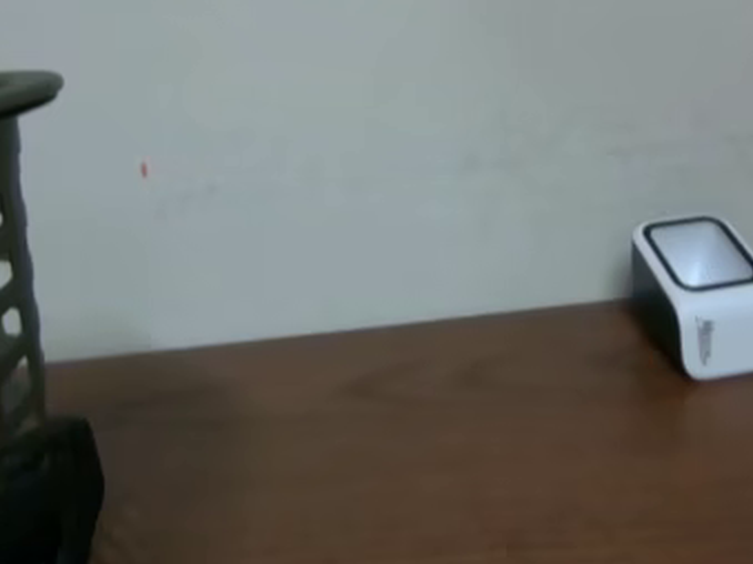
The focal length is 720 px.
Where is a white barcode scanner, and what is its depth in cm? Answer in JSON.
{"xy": [709, 298], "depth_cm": 52.9}
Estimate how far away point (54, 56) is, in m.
0.582
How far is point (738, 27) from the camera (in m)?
0.609
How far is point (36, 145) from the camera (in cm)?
60.2
